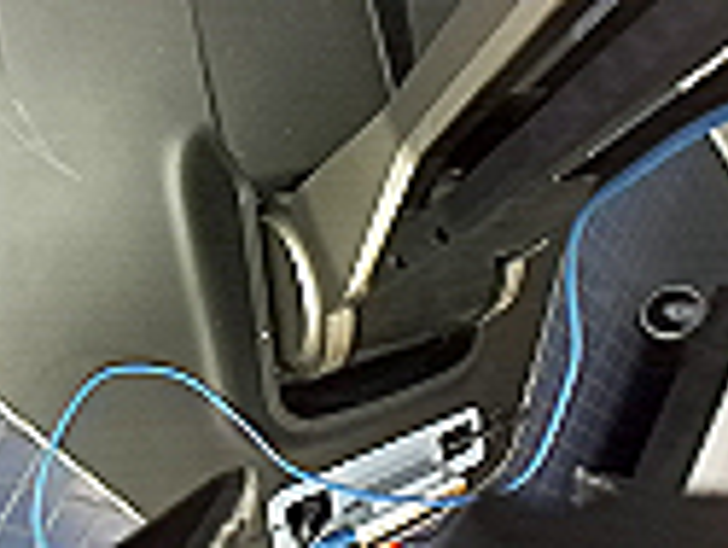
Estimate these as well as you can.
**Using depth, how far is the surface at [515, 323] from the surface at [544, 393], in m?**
0.594 meters

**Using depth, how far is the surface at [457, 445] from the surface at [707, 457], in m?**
0.778 meters

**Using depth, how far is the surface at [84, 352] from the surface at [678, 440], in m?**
1.107 meters

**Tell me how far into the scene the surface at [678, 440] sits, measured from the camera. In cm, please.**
105.4 centimeters

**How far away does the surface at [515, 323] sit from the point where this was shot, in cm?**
51.6 centimeters

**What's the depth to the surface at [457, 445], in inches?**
19.0 inches

